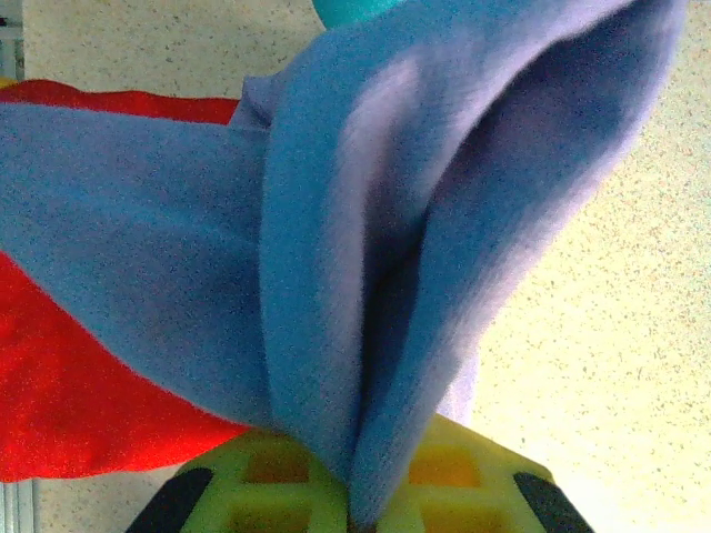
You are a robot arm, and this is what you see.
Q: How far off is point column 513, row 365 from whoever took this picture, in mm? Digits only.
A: 379
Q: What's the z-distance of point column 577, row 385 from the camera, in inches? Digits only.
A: 15.2
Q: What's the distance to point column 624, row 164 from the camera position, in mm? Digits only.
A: 402
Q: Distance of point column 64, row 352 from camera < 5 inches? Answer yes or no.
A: no
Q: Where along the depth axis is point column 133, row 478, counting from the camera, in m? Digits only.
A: 0.335
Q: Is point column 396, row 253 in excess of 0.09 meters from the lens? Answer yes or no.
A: no
